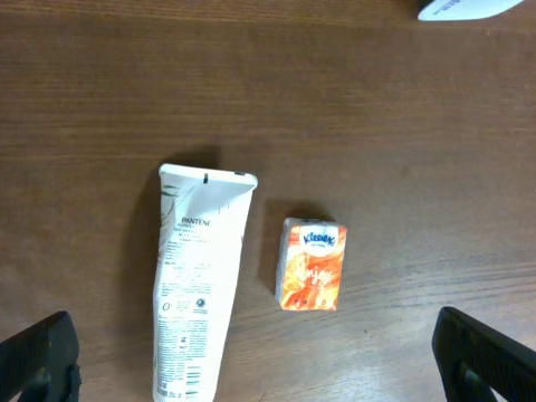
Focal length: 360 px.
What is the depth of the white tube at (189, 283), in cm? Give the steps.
Actual span ≈ 6.1 cm
Edges: (155, 282), (235, 286)
Span in the image = √((235 − 155)² + (286 − 282)²) = 80 px
Depth = focal length × actual span ÷ span in the image = 360 × 6.1 ÷ 80 = 27.4 cm
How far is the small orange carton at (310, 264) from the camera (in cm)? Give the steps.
Actual span ≈ 7.7 cm
Edges: (304, 310), (316, 220)
Span in the image = √((316 − 304)² + (310 − 220)²) = 91 px
Depth = focal length × actual span ÷ span in the image = 360 × 7.7 ÷ 91 = 30.5 cm
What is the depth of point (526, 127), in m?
0.37
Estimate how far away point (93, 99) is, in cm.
26.2
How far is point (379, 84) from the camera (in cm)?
31.7
